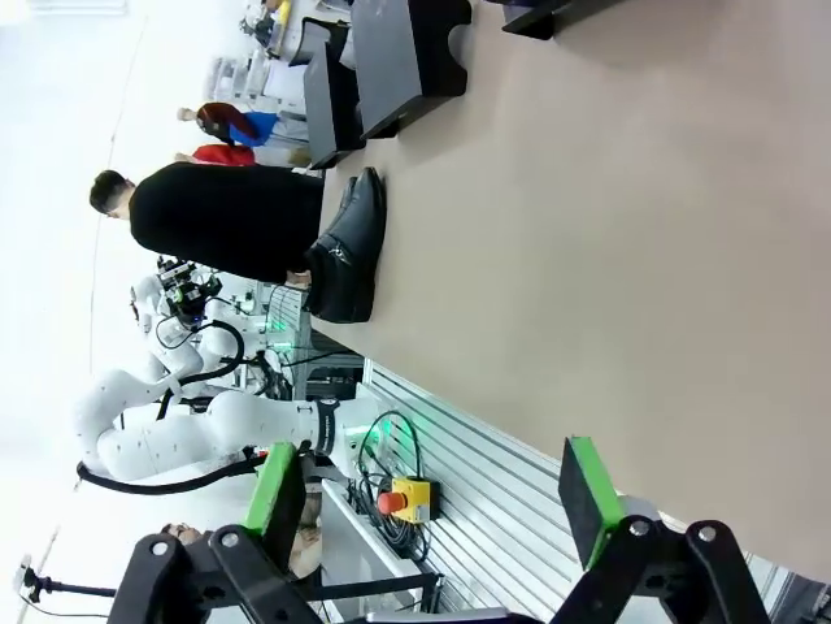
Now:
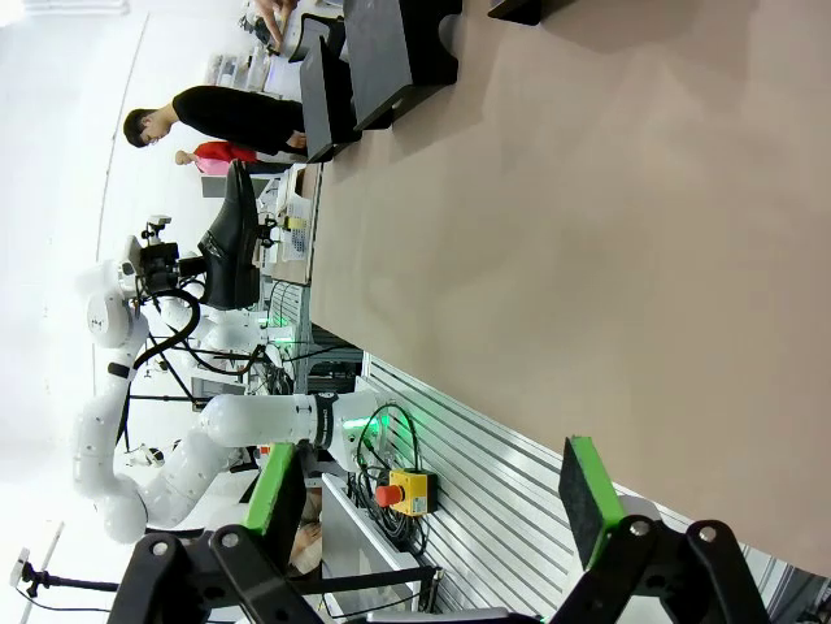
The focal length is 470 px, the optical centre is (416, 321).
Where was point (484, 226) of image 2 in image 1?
[493, 238]
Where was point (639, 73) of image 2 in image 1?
[651, 91]
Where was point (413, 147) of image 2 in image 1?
[421, 157]
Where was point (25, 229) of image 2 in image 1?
[23, 230]
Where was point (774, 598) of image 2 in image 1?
[776, 604]
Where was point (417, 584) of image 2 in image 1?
[419, 591]
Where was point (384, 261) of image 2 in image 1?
[390, 270]
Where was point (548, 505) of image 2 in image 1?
[550, 512]
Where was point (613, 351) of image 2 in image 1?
[622, 364]
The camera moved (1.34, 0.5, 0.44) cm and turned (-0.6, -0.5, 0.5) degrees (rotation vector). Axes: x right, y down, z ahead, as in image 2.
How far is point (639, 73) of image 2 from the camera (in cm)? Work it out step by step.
In image 1: (651, 91)
Lens distortion: too large to triangulate
Depth by eye ≈ 28.6 cm
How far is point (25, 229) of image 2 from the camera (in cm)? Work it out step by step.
In image 1: (23, 230)
Lens distortion: too large to triangulate
Depth by eye ≈ 362.5 cm
